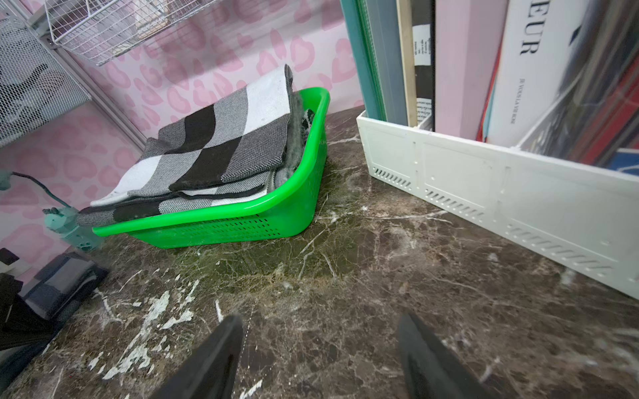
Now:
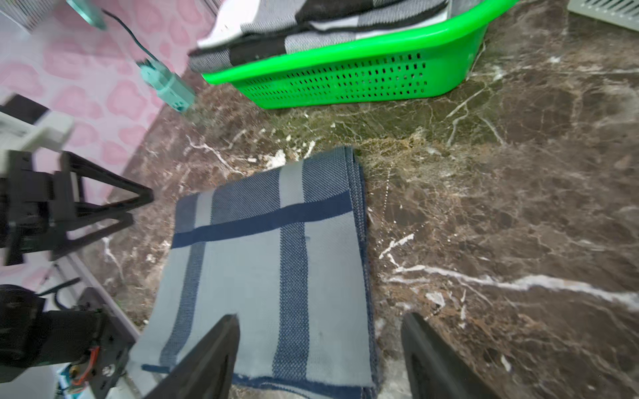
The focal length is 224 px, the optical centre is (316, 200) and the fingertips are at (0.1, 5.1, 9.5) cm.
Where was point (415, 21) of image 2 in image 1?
[252, 192]
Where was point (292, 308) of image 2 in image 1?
out of view
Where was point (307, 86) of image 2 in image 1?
[190, 233]
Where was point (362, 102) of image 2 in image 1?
[243, 241]
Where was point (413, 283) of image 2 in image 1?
out of view
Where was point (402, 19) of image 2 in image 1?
[243, 191]
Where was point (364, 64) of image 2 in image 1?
[224, 219]
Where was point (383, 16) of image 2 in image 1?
[232, 188]
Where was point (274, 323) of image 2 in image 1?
out of view
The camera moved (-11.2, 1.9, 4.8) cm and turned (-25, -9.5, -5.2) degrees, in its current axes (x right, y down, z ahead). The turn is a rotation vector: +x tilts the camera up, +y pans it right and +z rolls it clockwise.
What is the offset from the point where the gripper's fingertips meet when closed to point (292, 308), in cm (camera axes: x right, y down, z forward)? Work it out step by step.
Same point in image 1: out of view, so can't triangulate
Estimated depth ≈ 21.2 cm
Right of the camera ≈ -2.4 cm
Down from the camera ≈ 9.6 cm
From the fingertips = (right, down, depth) − fingertips = (-2.4, 9.6, 21.2) − (0.1, 5.1, 9.5) = (-2.5, 4.5, 11.7) cm
Would closing now pinch that exact spot? no
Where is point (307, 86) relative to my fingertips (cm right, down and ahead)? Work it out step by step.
Same point in image 1: (190, 233)
Lens distortion: small
With the camera's turn undone = (190, 233) rotated by (25, 9.5, 5.2) degrees = (233, 124)
Shift in x = 233 − 307 = -74 px
Pixels from centre = 233 − 316 = -83 px
Depth = (focal length × move right − pixels from centre × move ahead) / shift = (224 × (-11.2) − (-83) × 4.8) / (-74) = (-2508.8 − (-398.4)) / (-74) = -2110.4 / (-74) = 28.5 cm
Right of the camera ≈ -1.2 cm
Down from the camera ≈ -13.5 cm
From the fingertips = (right, down, depth) − fingertips = (-1.2, -13.5, 28.5) − (0.1, 5.1, 9.5) = (-1.3, -18.6, 19.0) cm
Would closing now pinch that exact spot? no
